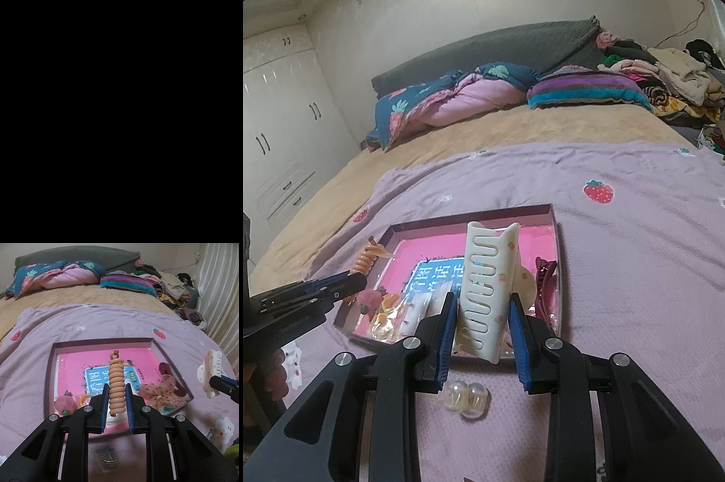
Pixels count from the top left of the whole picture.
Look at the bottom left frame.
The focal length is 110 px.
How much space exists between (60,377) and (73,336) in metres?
0.146

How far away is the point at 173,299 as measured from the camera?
4.600ft

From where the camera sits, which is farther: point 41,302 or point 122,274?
point 122,274

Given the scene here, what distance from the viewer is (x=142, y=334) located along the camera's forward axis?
0.408m

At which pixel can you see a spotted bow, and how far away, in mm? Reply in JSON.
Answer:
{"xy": [161, 390], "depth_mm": 229}

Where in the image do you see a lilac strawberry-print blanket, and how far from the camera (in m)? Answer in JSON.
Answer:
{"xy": [98, 322], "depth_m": 0.408}

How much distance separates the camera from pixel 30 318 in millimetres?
343

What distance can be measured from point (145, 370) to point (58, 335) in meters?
0.282

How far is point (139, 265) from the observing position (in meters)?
1.315

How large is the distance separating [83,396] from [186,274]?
93.39 inches

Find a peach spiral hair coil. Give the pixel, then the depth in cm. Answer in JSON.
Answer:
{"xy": [116, 384], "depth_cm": 11.6}

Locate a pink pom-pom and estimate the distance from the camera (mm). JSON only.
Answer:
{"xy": [66, 403], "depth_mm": 168}

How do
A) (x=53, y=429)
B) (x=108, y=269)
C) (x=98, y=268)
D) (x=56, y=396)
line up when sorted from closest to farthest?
(x=53, y=429) < (x=56, y=396) < (x=98, y=268) < (x=108, y=269)

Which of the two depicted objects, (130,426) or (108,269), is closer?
(130,426)

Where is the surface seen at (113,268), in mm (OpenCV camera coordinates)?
(-83, -1513, 1345)

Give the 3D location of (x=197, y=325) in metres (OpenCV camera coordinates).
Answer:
(1.083, -0.500, 1.243)

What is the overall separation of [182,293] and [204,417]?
178.8 centimetres

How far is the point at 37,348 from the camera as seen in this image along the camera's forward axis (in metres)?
0.254

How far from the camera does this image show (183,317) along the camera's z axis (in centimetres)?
132.0

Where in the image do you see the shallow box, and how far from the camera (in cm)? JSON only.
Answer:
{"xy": [102, 341], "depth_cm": 30.5}

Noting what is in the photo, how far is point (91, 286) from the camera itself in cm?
92.6

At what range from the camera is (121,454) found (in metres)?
0.150
